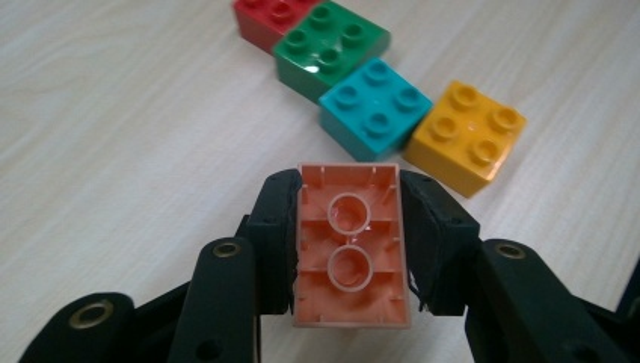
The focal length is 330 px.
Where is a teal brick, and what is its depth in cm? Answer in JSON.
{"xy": [376, 106], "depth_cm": 12.4}
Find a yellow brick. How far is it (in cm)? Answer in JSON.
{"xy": [467, 136], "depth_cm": 11.9}
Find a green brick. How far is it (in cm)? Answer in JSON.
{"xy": [329, 46], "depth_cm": 13.3}
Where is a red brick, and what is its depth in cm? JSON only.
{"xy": [267, 17], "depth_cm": 14.1}
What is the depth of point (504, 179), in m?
0.133
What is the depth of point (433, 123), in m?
0.117
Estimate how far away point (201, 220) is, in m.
0.129
